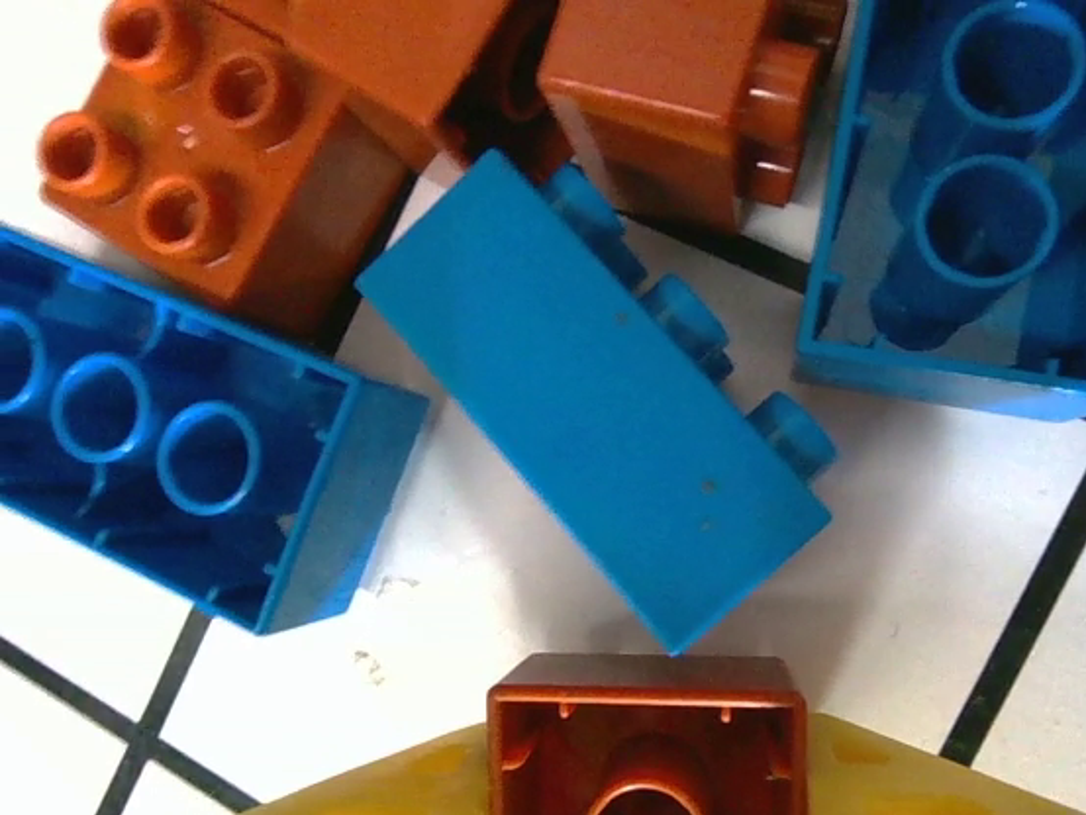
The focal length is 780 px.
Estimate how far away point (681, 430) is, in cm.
7.0
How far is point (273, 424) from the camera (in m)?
0.091
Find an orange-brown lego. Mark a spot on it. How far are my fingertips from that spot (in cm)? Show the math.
Where the fingertips would meet: pixel (643, 764), depth: about 9.3 cm
Orange-brown lego: pixel (647, 755), depth: about 8.4 cm
Forward = object depth - fingertip depth = 8.4 - 9.3 = -0.9 cm
Right of the fingertips: about 0.0 cm
Down from the fingertips: about -0.4 cm
Total distance = sqrt(forward^2 + right^2 + down^2) = sqrt((-0.9)^2 + 0.0^2 + (-0.4)^2) = 1.0 cm
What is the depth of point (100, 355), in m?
0.091
